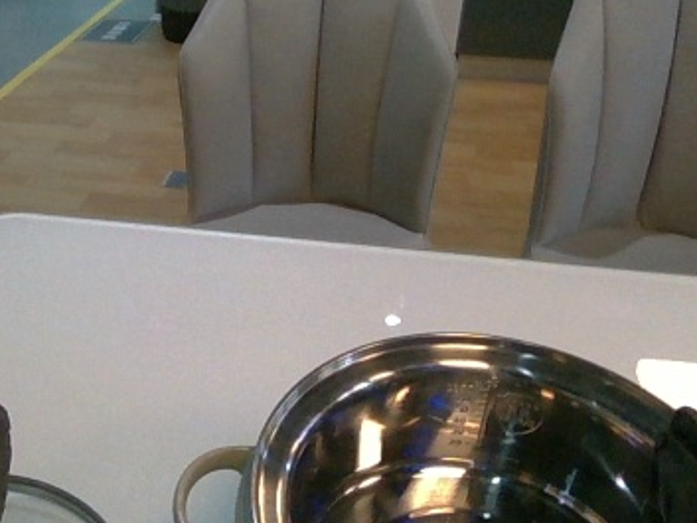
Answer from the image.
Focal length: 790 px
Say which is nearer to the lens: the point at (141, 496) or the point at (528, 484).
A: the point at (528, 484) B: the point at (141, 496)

A

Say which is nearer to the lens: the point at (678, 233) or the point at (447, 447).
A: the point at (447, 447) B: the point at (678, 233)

A

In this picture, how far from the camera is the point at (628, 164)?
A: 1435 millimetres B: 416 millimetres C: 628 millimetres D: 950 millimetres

A

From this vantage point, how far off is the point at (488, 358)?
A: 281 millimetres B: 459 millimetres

B

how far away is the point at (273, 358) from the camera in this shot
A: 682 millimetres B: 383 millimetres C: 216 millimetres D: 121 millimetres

A

